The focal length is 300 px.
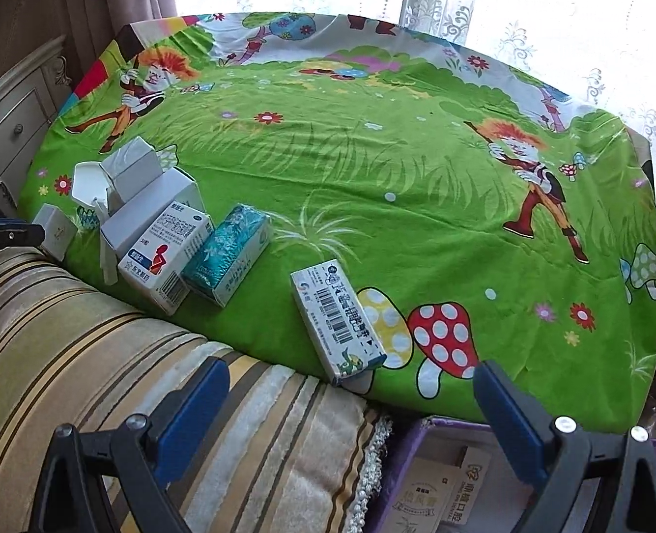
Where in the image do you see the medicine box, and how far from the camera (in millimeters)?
(166, 262), 176 millimeters

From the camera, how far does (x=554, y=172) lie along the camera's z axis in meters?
0.319

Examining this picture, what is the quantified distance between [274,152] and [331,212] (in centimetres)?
10.5

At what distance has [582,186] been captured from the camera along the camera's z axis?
0.291 meters

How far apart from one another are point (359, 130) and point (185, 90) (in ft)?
1.028

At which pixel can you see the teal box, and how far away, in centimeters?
[227,254], 19.5 centimeters

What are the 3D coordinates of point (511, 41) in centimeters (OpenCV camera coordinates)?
(37.3, -48.4, 41.6)

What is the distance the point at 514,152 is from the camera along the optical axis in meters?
0.331

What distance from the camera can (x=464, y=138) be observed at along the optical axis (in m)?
0.333

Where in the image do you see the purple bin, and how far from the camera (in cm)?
[404, 451], 15.2 cm

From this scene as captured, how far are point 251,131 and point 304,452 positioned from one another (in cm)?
32.1

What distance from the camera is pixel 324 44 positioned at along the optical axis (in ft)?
1.598

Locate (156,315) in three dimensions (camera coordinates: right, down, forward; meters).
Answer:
(-0.128, 0.035, 0.197)

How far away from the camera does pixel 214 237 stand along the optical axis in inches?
7.93

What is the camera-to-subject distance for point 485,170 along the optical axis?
0.977 ft

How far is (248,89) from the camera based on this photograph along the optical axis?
15.20 inches

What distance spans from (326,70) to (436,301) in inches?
16.79

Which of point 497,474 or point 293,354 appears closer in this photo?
point 293,354

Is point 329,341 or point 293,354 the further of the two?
point 293,354
